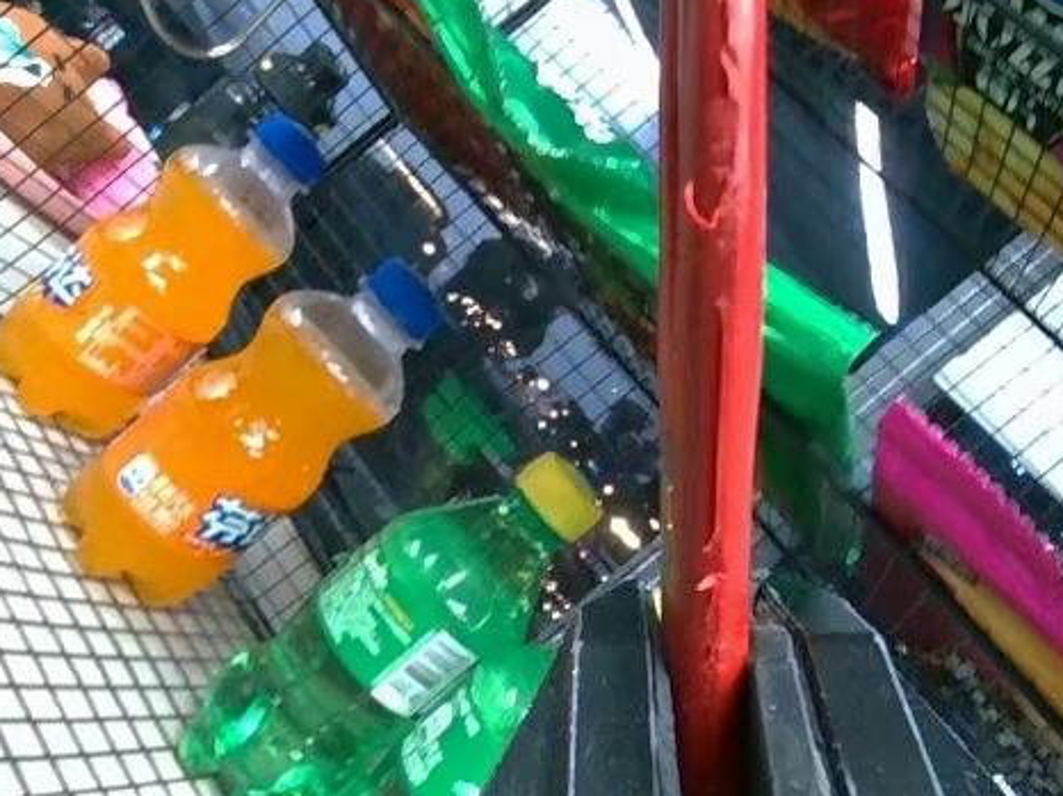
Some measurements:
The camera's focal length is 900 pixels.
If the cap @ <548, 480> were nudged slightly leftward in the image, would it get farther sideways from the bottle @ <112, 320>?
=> no
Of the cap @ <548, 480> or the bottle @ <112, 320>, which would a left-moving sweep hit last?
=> the bottle
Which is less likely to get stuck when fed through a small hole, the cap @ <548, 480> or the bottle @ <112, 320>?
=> the cap
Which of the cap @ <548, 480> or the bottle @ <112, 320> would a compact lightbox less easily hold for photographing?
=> the bottle
